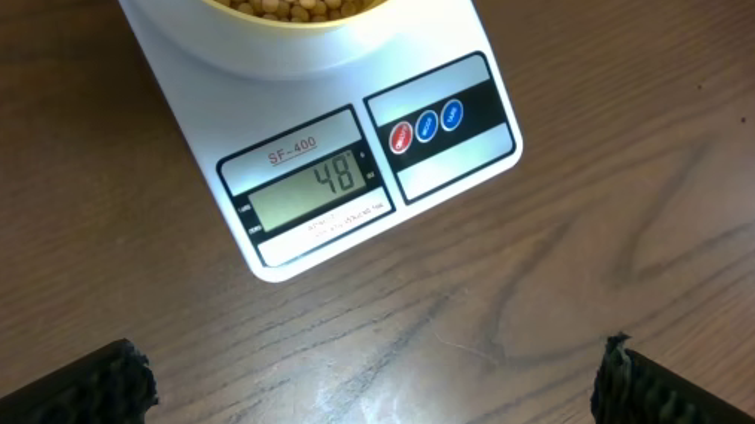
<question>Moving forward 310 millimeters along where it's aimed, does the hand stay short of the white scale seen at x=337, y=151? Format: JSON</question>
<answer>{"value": false}</answer>
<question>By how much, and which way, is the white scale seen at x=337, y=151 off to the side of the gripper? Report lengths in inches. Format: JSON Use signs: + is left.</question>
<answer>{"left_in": 0.7}</answer>
